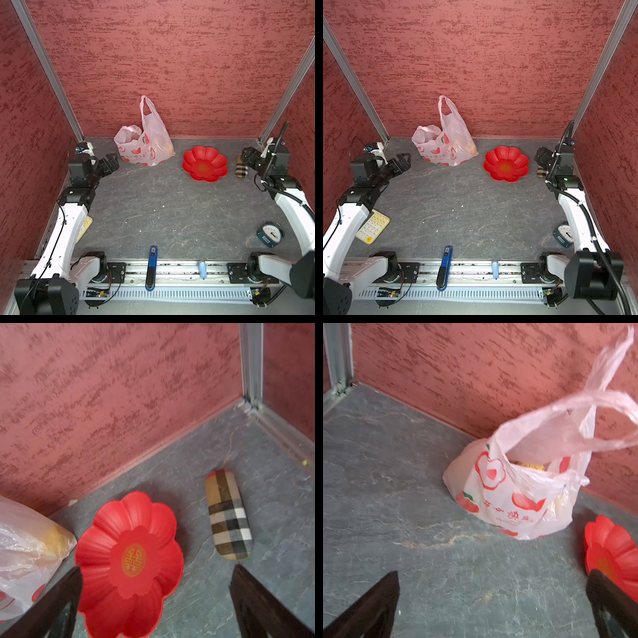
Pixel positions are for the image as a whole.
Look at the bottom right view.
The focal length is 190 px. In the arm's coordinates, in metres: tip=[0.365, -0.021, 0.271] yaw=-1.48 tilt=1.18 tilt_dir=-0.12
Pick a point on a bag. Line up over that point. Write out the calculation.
Bag: at (517, 495)
Where the gripper would land: (411, 614)
Error right in the picture ~ 0.093 m
Error up in the picture ~ 0.130 m
Picture right, in the arm's axes = (cos(yaw), sin(yaw)) = (cos(-1.48), sin(-1.48)) = (0.091, -0.996)
Picture up, in the arm's axes = (-sin(yaw), cos(yaw)) = (0.996, 0.091)
Move = error right * picture right + error up * picture up = 0.093 * (0.091, -0.996) + 0.130 * (0.996, 0.091) = (0.138, -0.081) m
Target = tip + move = (0.365, -0.021) + (0.138, -0.081) = (0.503, -0.102) m
Distance to move = sqrt(0.138**2 + (-0.081)**2) = 0.160 m
Lined up to begin with (within 0.02 m)? 0.160 >= 0.02, so no
